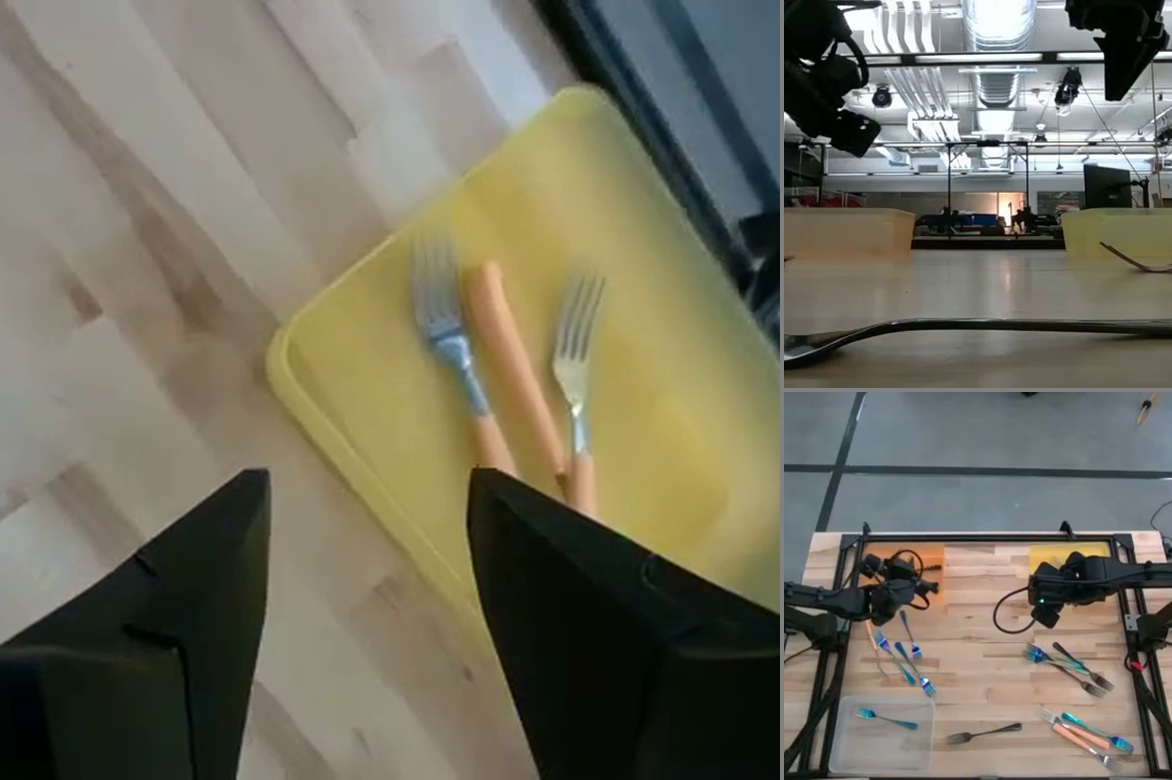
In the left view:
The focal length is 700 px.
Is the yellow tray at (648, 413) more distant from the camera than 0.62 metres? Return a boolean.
false

